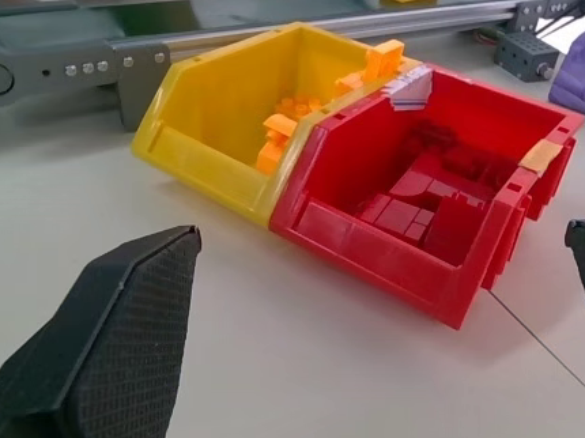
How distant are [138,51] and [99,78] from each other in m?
0.03

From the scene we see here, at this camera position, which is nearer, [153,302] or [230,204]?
[153,302]

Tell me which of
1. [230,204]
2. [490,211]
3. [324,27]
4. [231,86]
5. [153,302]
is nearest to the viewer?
[153,302]

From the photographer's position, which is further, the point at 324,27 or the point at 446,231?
the point at 324,27

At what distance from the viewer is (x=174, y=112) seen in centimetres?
35.9

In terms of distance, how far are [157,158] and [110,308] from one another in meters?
0.29

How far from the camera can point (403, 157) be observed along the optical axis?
1.227 feet

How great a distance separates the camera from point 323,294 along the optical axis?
302 mm

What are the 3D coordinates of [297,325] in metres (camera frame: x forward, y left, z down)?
(0.282, -0.003, 0.056)

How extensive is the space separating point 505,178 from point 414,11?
26.6 centimetres

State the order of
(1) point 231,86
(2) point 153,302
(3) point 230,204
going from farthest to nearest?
(1) point 231,86, (3) point 230,204, (2) point 153,302

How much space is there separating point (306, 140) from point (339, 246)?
0.205 ft

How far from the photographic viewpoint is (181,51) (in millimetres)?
422

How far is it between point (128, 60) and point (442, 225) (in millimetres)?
258

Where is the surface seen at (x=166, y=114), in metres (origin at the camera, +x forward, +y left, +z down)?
(0.355, 0.080, -0.067)

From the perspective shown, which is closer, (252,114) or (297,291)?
(297,291)

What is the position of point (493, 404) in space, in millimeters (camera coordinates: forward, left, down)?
(249, -96, 88)

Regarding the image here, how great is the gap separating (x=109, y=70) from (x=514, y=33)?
18.49 inches

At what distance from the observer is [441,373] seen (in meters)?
0.26

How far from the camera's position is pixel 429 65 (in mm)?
384

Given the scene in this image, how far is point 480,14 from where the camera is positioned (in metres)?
0.59

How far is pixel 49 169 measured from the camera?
1.279ft

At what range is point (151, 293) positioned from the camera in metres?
0.08
